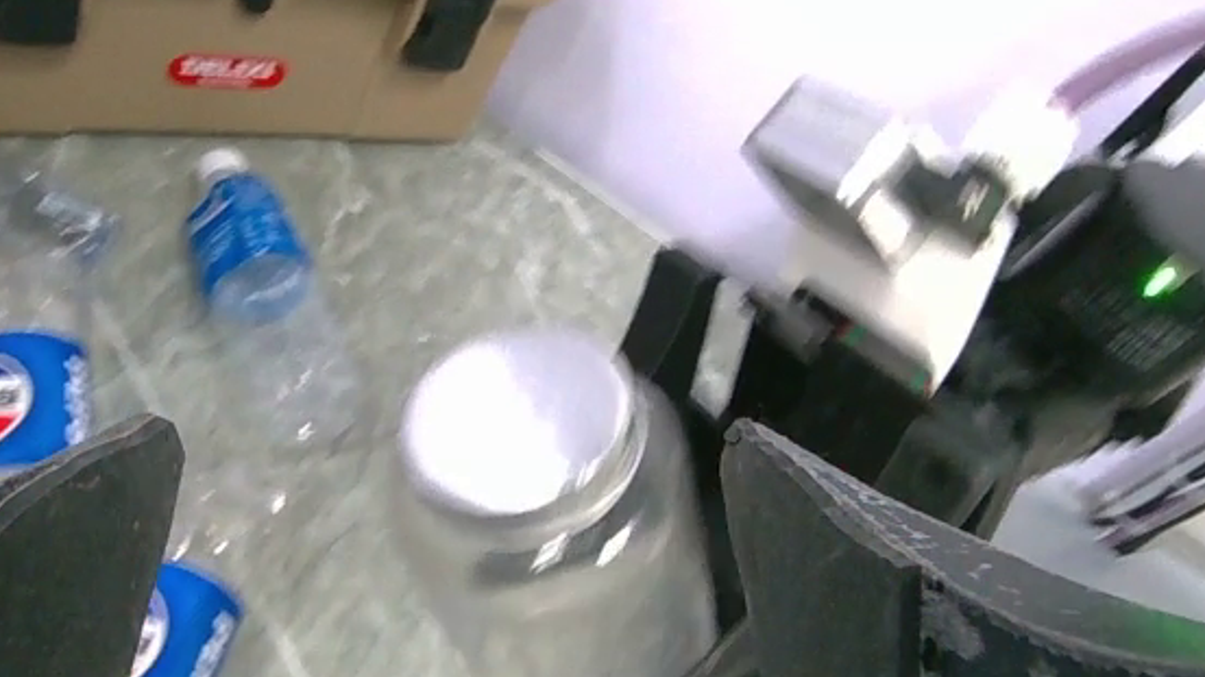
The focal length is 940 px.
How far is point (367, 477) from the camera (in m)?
0.536
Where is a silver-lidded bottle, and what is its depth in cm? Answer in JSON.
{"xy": [548, 525], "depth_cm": 19.4}
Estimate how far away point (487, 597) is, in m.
0.204
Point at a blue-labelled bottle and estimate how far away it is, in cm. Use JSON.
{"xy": [280, 331], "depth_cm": 57.0}
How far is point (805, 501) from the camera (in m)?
0.110
